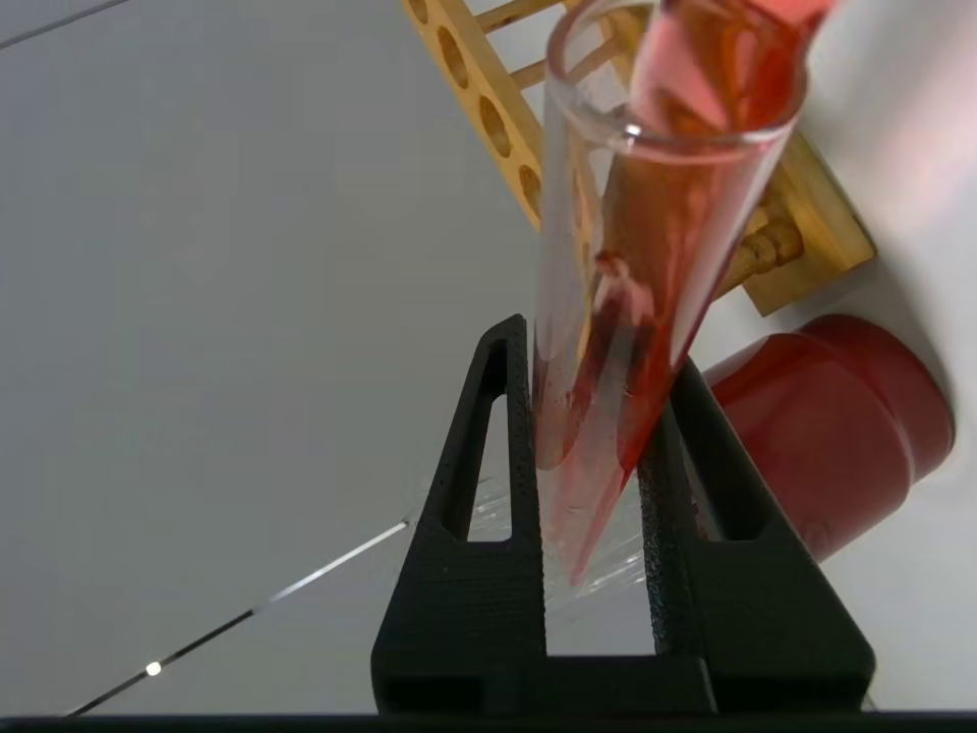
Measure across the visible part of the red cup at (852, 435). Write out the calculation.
Physical span ≈ 7.1 cm
Endpoints: (791, 333), (896, 508)
Apparent span = √((896 - 791)² + (508 - 333)²) = 204 px
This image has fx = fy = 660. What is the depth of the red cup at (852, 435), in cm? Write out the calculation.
Distance from the camera = focal length · physical span / apparent span = 660 · 7.1 / 204 = 23.0 cm
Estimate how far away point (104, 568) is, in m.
0.38
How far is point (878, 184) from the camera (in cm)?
20.7
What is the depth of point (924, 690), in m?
0.36
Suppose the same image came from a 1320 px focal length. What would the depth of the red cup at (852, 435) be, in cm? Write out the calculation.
Distance from the camera = focal length · physical span / apparent span = 1320 · 7.1 / 204 = 45.9 cm
